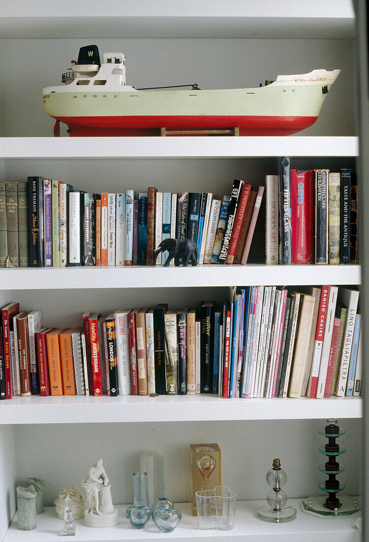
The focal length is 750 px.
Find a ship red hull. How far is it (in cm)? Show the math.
Pixel: (184, 123)
Opposite edges: (54, 117), (316, 119)
Span in pixels = √((316 − 54)² + (119 − 117)²) = 262 px
Physical span ≈ 67.5 cm
Depth = focal length × physical span ÷ span in pixels = 750 × 67.5 ÷ 262 = 193.2 cm
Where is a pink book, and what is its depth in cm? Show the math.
Pixel: (252, 225)
Opposite edges: (243, 263), (261, 186)
Span in pixels = √((261 − 243)² + (263 − 186)²) = 79 px
Physical span ≈ 20.6 cm
Depth = focal length × physical span ÷ span in pixels = 750 × 20.6 ÷ 79 = 195.6 cm
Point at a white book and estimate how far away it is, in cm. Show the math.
Pixel: (347, 337)
Opposite edges: (341, 396), (352, 290)
Span in pixels = √((352 − 341)² + (396 − 290)²) = 107 px
Physical span ≈ 27.6 cm
Depth = focal length × physical span ÷ span in pixels = 750 × 27.6 ÷ 107 = 193.5 cm
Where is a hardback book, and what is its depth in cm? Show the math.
Pixel: (318, 343)
Opposite edges: (310, 397), (325, 286)
Span in pixels = √((325 − 310)² + (397 − 286)²) = 112 px
Physical span ≈ 29.1 cm
Depth = focal length × physical span ÷ span in pixels = 750 × 29.1 ÷ 112 = 194.9 cm
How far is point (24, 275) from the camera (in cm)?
186.7
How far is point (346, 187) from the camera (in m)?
1.909
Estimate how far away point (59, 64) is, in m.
2.061
